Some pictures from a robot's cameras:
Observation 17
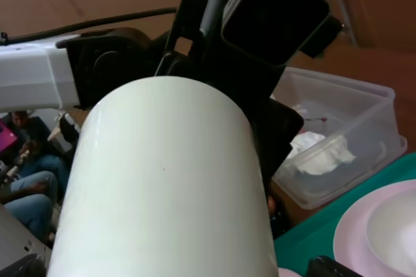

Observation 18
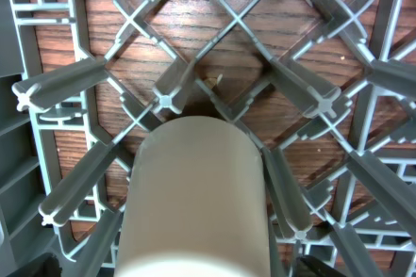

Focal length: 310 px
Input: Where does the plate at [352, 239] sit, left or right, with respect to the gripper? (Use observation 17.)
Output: Pretty sure it's right.
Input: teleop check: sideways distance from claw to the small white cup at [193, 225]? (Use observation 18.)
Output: 0.6 centimetres to the right or so.
